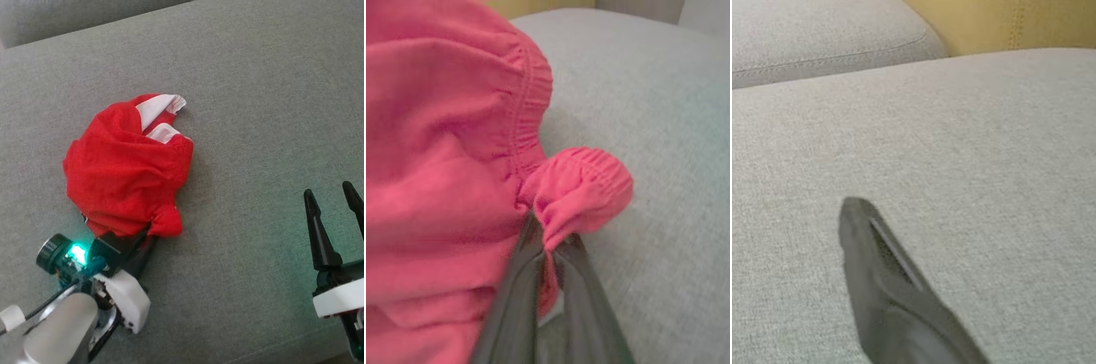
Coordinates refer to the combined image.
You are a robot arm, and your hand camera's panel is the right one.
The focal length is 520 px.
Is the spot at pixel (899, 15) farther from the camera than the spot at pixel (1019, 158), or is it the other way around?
The spot at pixel (899, 15).
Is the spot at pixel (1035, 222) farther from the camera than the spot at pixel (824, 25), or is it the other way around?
The spot at pixel (824, 25).
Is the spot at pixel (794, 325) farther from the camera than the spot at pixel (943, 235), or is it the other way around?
The spot at pixel (943, 235).
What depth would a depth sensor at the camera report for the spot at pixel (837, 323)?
21.3 cm.
